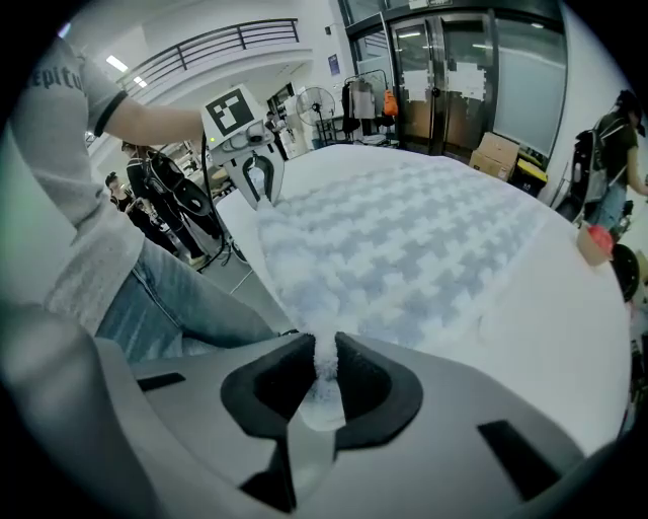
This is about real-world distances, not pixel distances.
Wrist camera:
Now find how far the spot at <428, 131> is from the spot at <306, 207>. Tell me briefly. Around 322.3 cm.
How far away does the spot at <324, 211> sit from the point where this was shot? Answer in a sentence. That's 25.2 cm.
Please tell me whether the spot at <451, 288> or the spot at <428, 131> is farther from the camera. Tell me briefly. The spot at <428, 131>, by depth.
What's the camera's distance to the spot at <306, 207>? Answer in a sentence. The spot at <306, 207> sits about 27.3 cm away.
Estimate how far the spot at <439, 264> lies from the spot at <465, 262> in the physical scene. Answer in a sentence. It's about 3.6 cm.
